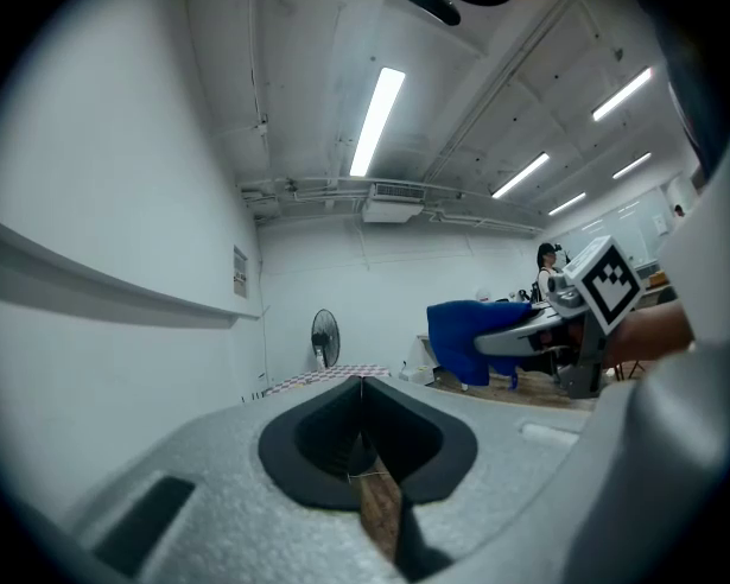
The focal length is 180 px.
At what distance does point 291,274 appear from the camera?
2.72 metres

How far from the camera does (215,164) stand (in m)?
1.14

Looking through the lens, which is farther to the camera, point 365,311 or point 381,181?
point 365,311

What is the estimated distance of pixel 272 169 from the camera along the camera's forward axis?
185.8 centimetres

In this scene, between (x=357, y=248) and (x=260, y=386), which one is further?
(x=357, y=248)

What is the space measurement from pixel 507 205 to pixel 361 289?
15.478 ft

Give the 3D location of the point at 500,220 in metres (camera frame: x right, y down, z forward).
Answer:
(3.386, -1.780, 3.691)

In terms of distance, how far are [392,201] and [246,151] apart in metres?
2.12

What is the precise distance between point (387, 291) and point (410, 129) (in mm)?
2499

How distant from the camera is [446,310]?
217 millimetres

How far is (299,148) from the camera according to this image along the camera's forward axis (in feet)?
5.73

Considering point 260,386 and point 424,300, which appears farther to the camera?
point 424,300

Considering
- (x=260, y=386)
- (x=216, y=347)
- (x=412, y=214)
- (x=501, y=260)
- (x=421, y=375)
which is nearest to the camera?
(x=216, y=347)

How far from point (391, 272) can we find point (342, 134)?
2.22 m

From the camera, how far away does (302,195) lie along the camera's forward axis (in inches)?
93.47

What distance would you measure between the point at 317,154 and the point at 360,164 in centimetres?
66.0

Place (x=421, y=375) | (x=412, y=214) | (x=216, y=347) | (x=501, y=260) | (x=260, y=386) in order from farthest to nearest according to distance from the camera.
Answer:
(x=501, y=260), (x=412, y=214), (x=421, y=375), (x=260, y=386), (x=216, y=347)

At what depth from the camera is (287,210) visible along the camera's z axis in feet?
9.01

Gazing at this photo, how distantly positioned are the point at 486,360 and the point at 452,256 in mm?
3903

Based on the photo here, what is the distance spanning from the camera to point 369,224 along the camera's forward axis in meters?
3.24

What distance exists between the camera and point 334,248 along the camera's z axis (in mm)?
2985

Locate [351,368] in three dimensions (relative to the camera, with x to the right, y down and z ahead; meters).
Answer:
(-0.127, 0.762, 1.698)

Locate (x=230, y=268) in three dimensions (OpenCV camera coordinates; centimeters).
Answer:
(-138.4, -23.7, 158.2)
